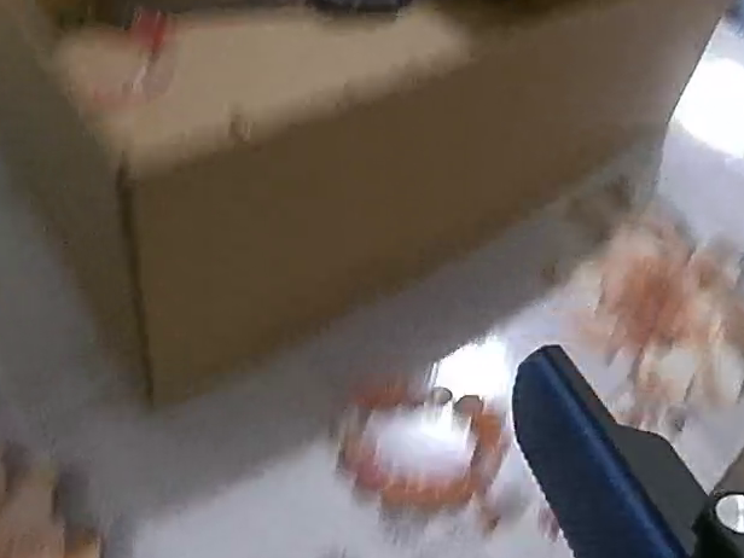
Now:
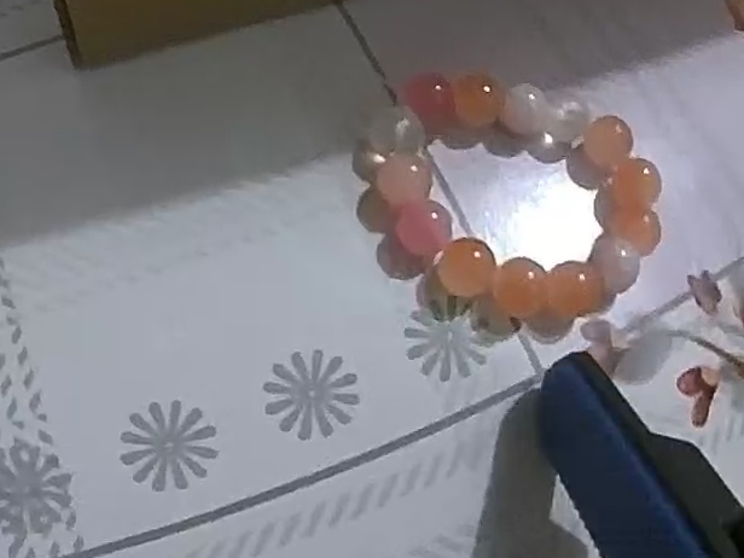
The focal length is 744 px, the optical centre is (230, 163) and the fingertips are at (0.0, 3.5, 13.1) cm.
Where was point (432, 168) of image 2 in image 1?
[373, 436]
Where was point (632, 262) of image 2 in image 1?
[496, 462]
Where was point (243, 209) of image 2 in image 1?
[274, 481]
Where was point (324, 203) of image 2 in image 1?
[318, 469]
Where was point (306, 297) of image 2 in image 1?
[320, 522]
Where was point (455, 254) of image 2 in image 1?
[395, 483]
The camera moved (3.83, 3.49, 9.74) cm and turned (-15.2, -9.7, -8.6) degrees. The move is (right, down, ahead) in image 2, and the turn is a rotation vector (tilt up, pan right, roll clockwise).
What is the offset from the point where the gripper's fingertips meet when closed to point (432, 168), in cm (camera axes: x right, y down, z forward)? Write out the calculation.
In image 1: (373, 436)
Lens distortion: too large to triangulate
Depth by eye ≈ 13.5 cm
Right of the camera = (x - centre x) × depth / focal length = (432 - 230) × 13.5 / 744 = 3.7 cm
Down from the camera = (y - centre y) × depth / focal length = (168 - 163) × 13.5 / 744 = 0.1 cm
From the fingertips = (right, down, depth) - fingertips = (3.7, 0.1, 13.5) - (0.0, 3.5, 13.1) = (3.7, -3.4, 0.4) cm
Between the fingers? no
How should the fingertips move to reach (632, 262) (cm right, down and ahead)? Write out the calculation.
In image 1: (496, 462)
Lens distortion: too large to triangulate
Depth by eye ≈ 12.0 cm
Right of the camera ≈ 7.3 cm
Down from the camera ≈ 1.8 cm
From the fingertips = (right, down, depth) - fingertips = (7.3, 1.8, 12.0) - (0.0, 3.5, 13.1) = (7.3, -1.7, -1.1) cm
Between the fingers? no
